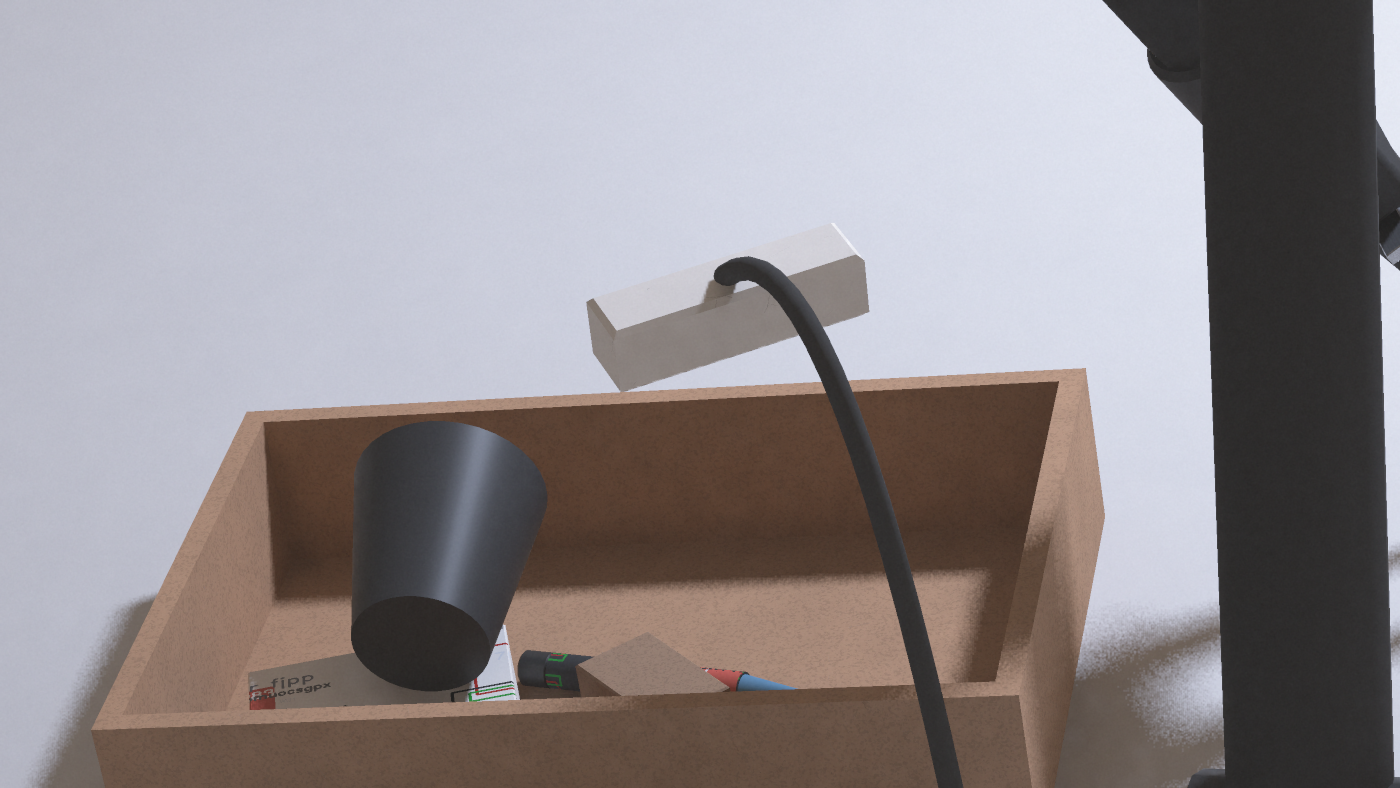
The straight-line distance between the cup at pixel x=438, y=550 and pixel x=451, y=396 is 0.3 m.
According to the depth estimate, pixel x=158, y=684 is 2.1 m from the camera.
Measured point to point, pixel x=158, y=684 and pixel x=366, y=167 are 0.6 m apart.
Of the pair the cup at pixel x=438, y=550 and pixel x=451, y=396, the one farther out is pixel x=451, y=396.
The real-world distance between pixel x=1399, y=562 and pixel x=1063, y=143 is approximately 0.5 m.
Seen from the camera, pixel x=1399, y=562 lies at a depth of 2.1 m.
